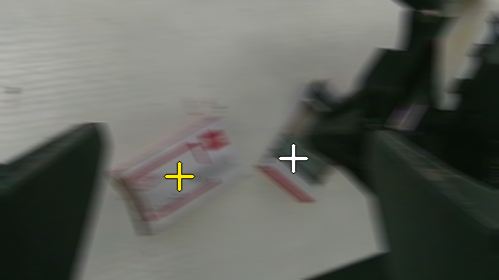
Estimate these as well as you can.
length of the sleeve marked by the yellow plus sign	2.5 inches
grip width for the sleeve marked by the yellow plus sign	1.5 inches
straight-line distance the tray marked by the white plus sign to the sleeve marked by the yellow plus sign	2.9 inches
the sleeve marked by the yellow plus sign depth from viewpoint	11.1 inches
